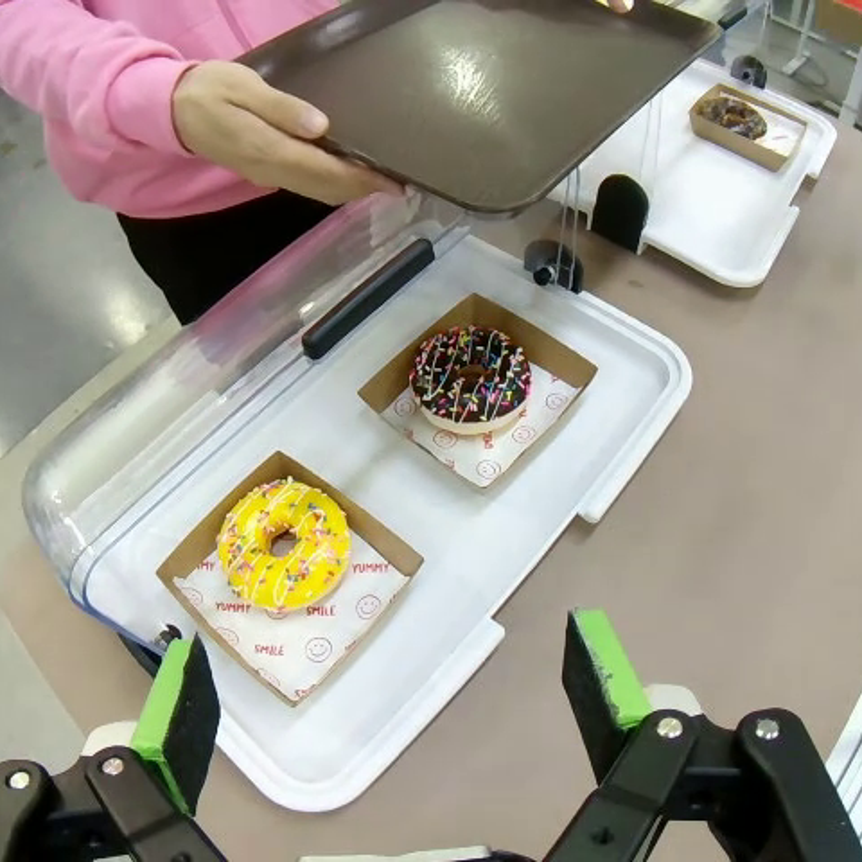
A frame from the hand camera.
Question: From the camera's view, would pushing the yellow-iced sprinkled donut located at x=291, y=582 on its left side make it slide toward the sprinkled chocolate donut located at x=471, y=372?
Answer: yes

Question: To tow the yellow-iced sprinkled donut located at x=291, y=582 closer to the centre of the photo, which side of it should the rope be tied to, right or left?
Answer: right

